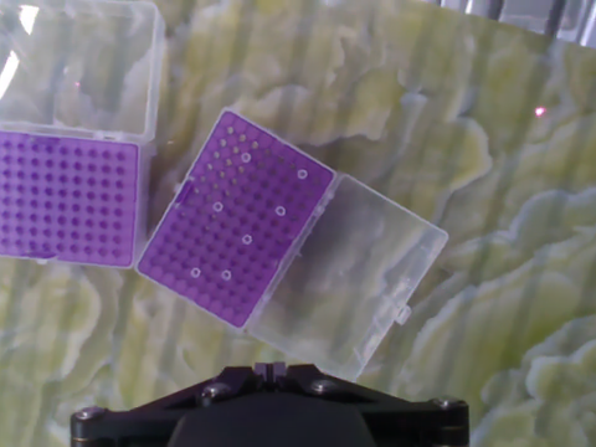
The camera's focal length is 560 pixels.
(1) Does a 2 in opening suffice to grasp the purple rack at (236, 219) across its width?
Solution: No
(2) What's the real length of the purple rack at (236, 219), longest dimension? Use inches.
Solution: 4.6 in
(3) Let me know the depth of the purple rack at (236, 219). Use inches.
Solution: 14.0 in
